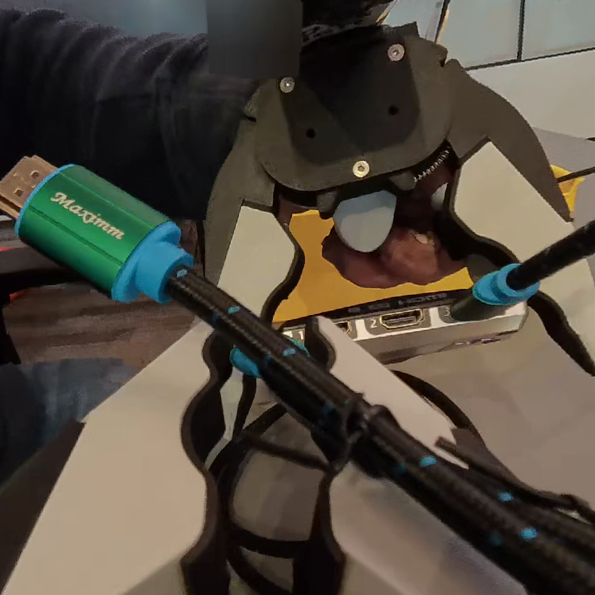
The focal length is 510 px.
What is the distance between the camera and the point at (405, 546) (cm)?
The camera is 6.9 centimeters from the point at (405, 546).

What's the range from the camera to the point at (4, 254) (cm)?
Around 53.9 centimeters.

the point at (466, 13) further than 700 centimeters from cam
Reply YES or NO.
NO

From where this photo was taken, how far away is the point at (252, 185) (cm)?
It's 21.0 centimeters away.

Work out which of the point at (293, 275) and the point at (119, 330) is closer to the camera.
I'd say the point at (293, 275).

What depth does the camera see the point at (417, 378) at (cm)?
It's 36.6 centimeters away.

